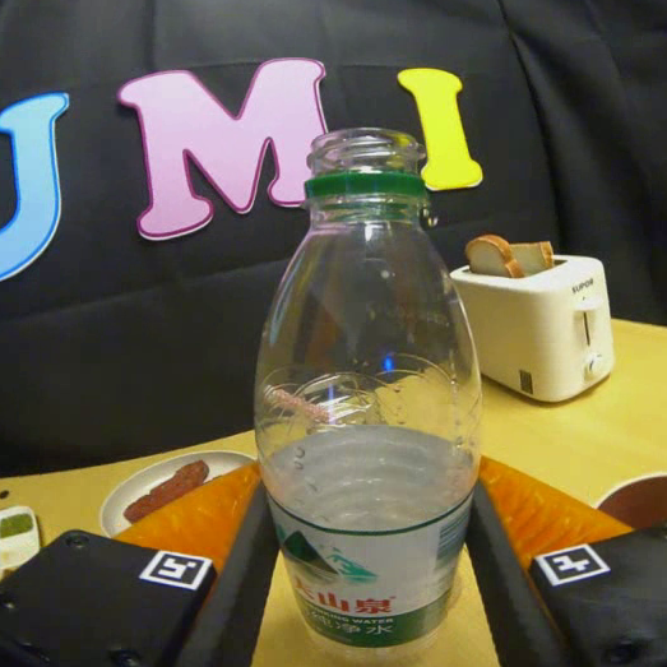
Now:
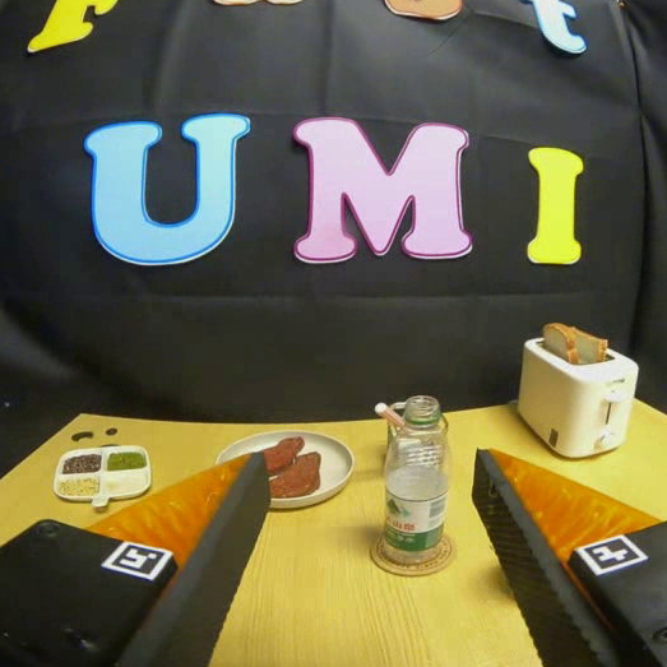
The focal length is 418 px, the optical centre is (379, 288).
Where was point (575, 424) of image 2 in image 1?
[551, 352]
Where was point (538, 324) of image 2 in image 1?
[458, 251]
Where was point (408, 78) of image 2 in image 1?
[246, 21]
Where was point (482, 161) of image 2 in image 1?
[345, 90]
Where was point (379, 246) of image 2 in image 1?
[240, 203]
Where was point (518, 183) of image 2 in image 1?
[391, 107]
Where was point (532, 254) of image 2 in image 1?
[427, 181]
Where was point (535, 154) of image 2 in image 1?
[404, 77]
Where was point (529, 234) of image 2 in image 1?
[419, 159]
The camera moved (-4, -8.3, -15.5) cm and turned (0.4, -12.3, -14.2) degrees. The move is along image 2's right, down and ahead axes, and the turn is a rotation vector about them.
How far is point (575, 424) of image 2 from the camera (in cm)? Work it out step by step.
In image 1: (551, 352)
Lens distortion: too large to triangulate
Depth by eye: about 51.4 cm
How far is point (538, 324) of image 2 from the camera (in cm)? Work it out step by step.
In image 1: (458, 251)
Lens distortion: too large to triangulate
Depth by eye: about 86.9 cm
